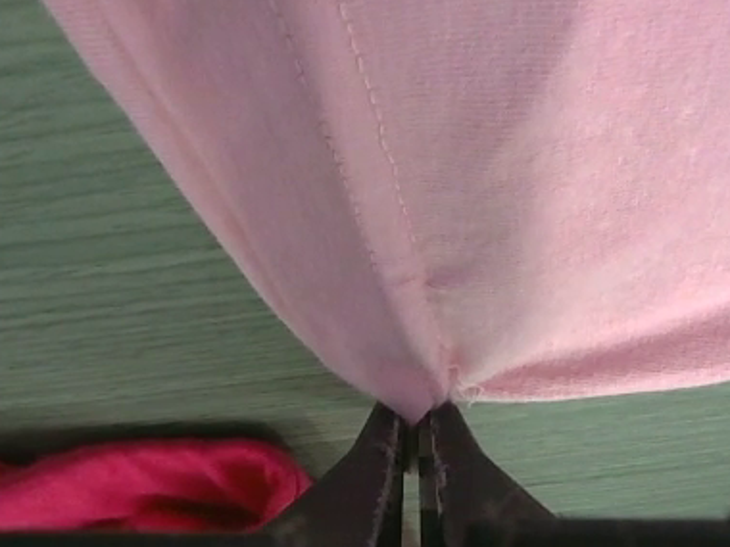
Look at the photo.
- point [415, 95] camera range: 8.8 centimeters
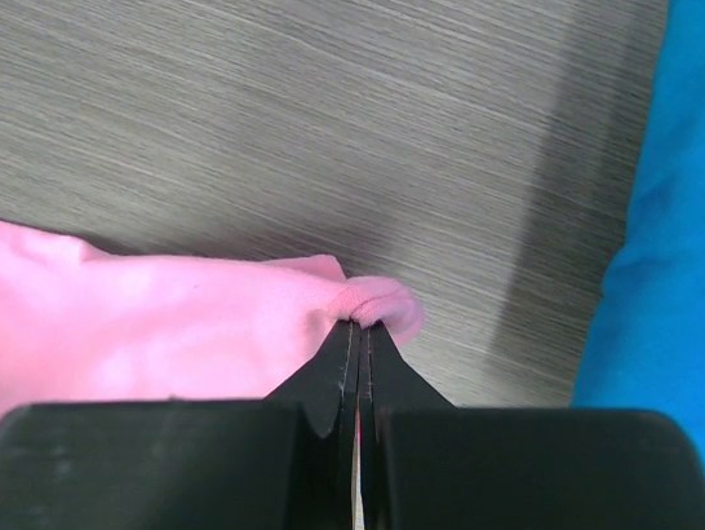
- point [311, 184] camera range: 28.7 centimeters
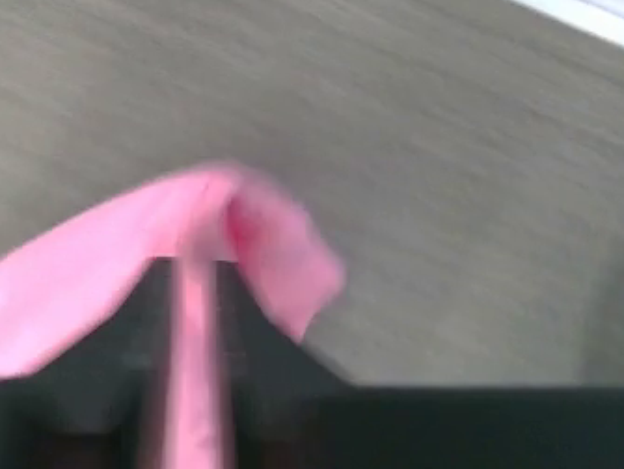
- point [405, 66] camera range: 31.8 centimeters
